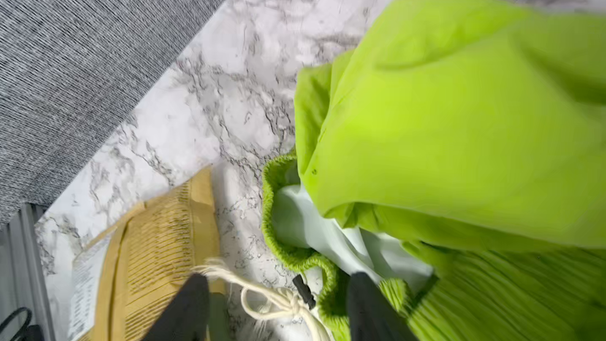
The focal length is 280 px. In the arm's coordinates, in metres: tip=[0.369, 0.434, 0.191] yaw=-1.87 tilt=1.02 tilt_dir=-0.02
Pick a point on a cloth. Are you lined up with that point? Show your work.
Cloth: pixel (368, 252)
Spot straight below the gripper: (362, 290)
Offset right in the picture ≈ 0.014 m
Offset up in the picture ≈ 0.024 m
Picture right, in the arm's axes = (cos(yaw), sin(yaw)) = (cos(-1.87), sin(-1.87)) = (-0.295, -0.956)
Picture up, in the arm's axes = (-sin(yaw), cos(yaw)) = (0.956, -0.295)
Move = offset right · picture right + offset up · picture up = 0.014 · (-0.295, -0.956) + 0.024 · (0.956, -0.295) = (0.019, -0.020) m
Goal = tip + move = (0.369, 0.434) + (0.019, -0.020) = (0.388, 0.414) m
Length of the move = √(0.019² + (-0.020)²) = 0.028 m
Lined up (within 0.02 m)? 0.028 ≥ 0.02, so no
